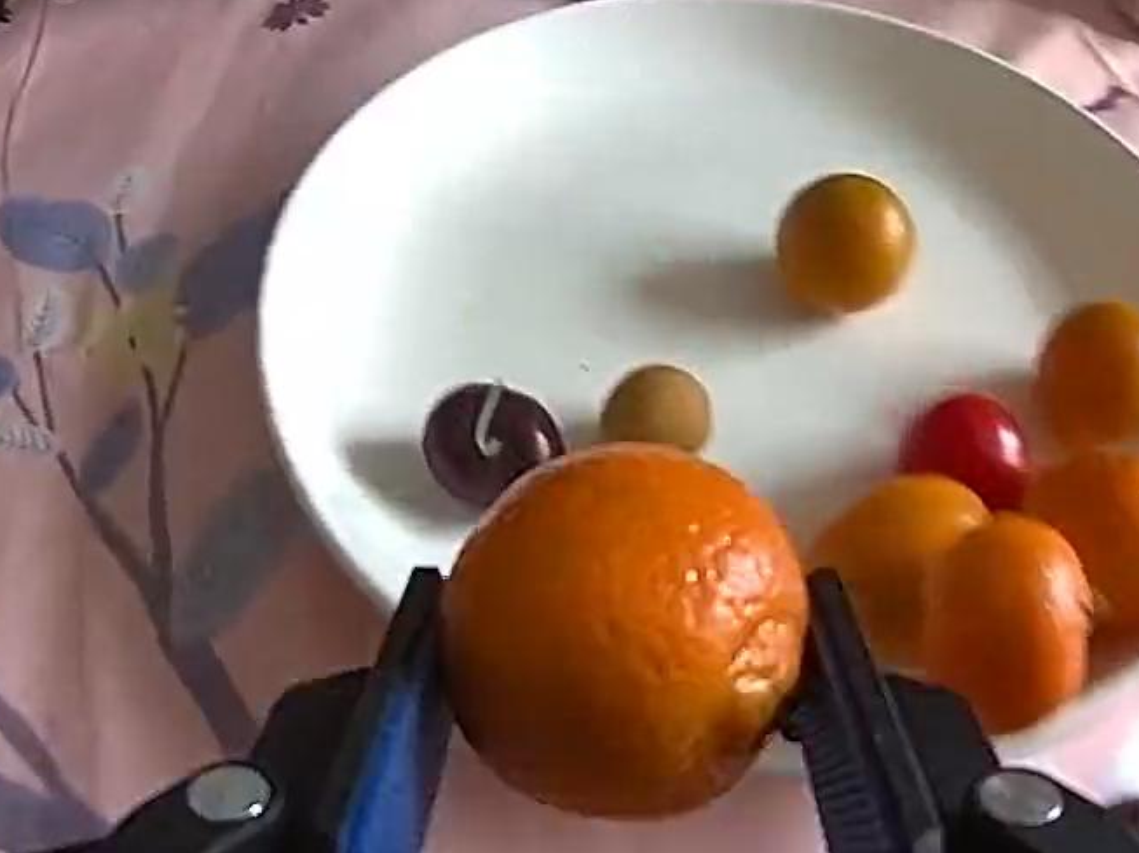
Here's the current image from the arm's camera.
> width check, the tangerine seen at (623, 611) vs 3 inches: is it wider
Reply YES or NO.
NO
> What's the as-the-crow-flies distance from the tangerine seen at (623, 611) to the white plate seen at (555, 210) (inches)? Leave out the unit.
8.5
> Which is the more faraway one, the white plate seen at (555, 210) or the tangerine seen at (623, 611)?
white plate
